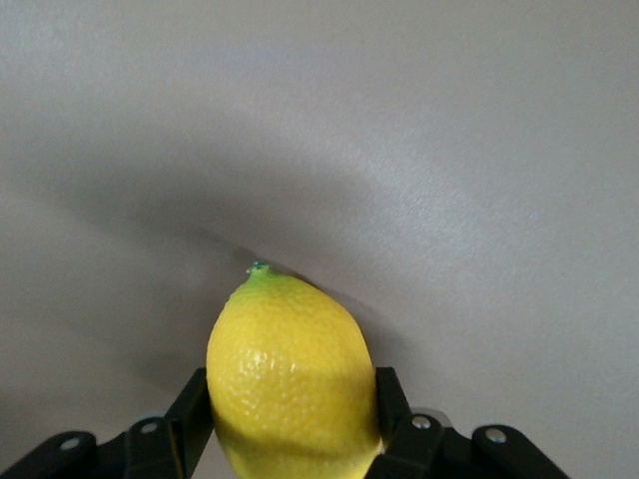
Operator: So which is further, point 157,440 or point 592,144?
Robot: point 592,144
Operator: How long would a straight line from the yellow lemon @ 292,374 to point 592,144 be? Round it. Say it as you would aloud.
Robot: sixteen centimetres
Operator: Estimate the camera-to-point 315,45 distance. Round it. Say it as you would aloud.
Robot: sixteen centimetres
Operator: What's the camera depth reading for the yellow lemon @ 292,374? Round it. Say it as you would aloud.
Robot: twelve centimetres
